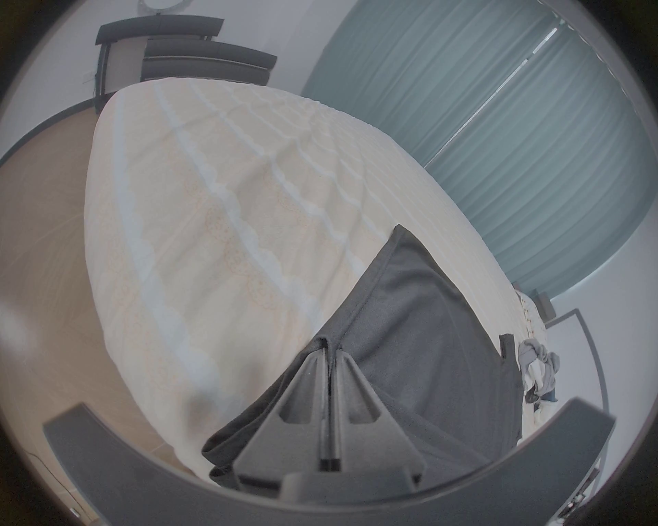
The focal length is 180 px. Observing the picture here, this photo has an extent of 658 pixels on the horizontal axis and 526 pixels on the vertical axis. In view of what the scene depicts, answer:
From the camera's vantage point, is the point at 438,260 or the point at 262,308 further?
the point at 438,260

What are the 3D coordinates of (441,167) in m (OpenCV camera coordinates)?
(0.928, -0.792, 1.213)

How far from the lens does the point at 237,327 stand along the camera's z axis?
9.6 centimetres

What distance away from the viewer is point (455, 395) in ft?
0.468

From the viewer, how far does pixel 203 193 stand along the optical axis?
0.409ft

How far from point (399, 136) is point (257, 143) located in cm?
161.6

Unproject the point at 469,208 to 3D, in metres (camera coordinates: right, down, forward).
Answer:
(1.173, -0.462, 1.210)

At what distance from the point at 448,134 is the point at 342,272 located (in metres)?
1.657

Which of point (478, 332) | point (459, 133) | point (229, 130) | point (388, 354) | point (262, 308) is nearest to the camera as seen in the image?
point (262, 308)

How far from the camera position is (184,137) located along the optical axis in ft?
0.465

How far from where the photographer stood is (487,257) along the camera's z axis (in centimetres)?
74.2

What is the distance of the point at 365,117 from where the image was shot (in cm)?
137.7

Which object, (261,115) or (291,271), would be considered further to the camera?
(261,115)

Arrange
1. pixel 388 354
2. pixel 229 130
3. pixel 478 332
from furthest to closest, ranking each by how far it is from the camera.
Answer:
pixel 478 332 > pixel 229 130 > pixel 388 354

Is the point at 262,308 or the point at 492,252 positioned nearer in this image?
the point at 262,308

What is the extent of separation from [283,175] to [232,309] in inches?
6.25

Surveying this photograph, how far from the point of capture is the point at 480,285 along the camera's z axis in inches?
15.79

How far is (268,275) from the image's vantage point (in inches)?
4.87

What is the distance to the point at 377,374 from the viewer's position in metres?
0.117

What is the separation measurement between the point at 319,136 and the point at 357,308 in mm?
354

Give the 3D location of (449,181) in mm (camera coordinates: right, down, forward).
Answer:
(999, -680, 1223)

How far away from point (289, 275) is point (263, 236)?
40 mm
